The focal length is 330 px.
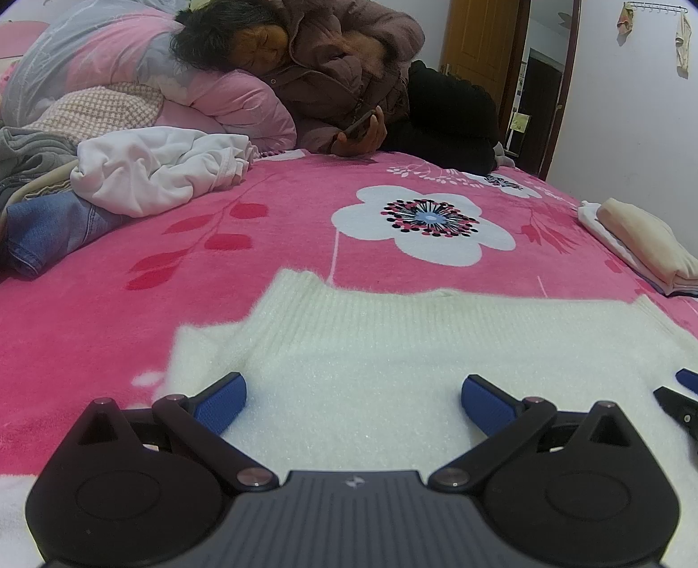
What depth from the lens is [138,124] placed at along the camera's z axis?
487mm

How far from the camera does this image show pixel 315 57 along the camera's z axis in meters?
0.611

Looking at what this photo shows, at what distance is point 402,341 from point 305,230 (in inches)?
8.50

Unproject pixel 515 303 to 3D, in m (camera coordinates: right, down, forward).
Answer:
(0.124, 0.013, 0.228)

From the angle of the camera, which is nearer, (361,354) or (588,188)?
(361,354)

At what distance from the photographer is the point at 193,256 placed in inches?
10.88

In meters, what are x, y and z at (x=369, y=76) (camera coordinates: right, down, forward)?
(0.049, -0.518, 0.719)

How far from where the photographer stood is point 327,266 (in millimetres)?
296

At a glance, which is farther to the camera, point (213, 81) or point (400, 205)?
point (213, 81)

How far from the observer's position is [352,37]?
624 mm

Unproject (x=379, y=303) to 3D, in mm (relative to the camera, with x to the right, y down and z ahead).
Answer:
(19, 12, 208)

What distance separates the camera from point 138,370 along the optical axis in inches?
6.10

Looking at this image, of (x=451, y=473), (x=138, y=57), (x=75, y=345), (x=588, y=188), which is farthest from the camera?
(x=588, y=188)

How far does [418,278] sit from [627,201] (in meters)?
1.673

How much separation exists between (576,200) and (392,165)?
0.599 meters

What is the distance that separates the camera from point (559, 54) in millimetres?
3152

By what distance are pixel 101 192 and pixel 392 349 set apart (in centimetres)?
35.0

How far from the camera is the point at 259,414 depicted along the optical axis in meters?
0.127

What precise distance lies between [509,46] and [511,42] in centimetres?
4.6

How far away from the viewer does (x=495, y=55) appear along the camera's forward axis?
1.960 metres

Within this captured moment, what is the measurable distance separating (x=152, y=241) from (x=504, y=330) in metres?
0.324

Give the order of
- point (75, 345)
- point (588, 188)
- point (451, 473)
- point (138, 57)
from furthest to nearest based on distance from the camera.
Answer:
point (588, 188) > point (138, 57) > point (75, 345) > point (451, 473)

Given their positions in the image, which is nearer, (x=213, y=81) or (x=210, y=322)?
(x=210, y=322)
